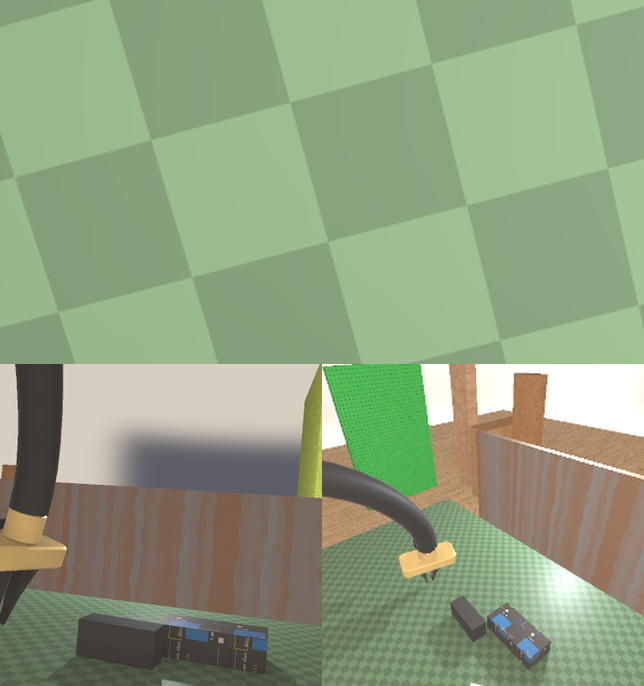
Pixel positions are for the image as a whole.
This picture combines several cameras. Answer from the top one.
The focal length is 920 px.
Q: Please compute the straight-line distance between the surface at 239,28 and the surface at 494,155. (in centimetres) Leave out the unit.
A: 3.2
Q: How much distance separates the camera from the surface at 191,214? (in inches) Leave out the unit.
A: 4.2
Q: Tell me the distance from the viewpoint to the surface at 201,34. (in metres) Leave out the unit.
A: 0.106
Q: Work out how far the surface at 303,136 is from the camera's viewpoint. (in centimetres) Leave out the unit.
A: 10.6
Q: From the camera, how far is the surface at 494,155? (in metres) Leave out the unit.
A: 0.105
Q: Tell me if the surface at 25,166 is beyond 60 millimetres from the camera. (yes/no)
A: yes
